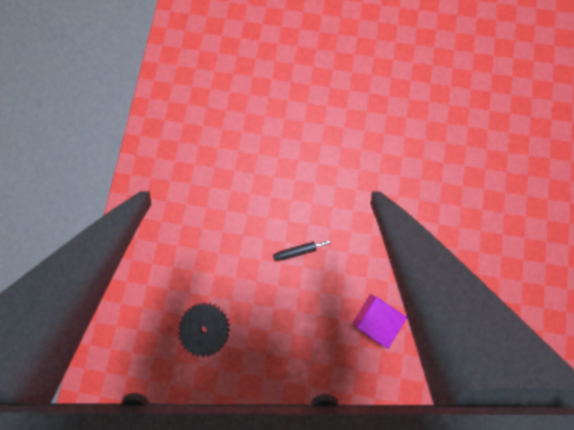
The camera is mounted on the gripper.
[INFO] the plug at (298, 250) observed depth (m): 0.39
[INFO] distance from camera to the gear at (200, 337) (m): 0.38
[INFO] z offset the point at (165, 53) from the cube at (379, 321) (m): 0.06
